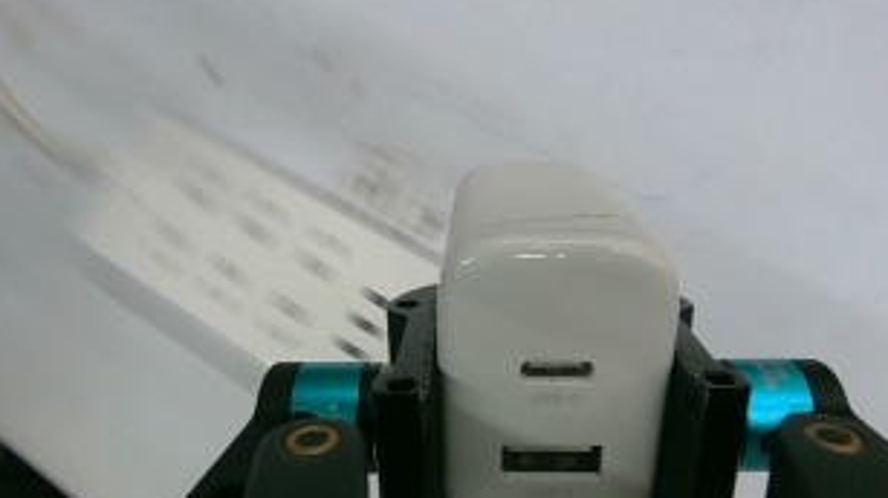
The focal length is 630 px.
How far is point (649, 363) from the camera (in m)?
0.08
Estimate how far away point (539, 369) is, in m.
0.08
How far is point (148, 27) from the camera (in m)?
0.39
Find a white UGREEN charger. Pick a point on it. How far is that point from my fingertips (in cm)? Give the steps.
Where the fingertips would meet: at (517, 340), depth ≈ 11.2 cm
White UGREEN charger: at (556, 325), depth ≈ 8.1 cm
Forward = object depth − fingertip depth = 8.1 − 11.2 = -3.1 cm
Right of the fingertips ≈ 0.3 cm
Down from the fingertips ≈ -0.4 cm
Total distance = √(forward² + right² + down²) = √((-3.1)² + 0.3² + (-0.4)²) = 3.1 cm
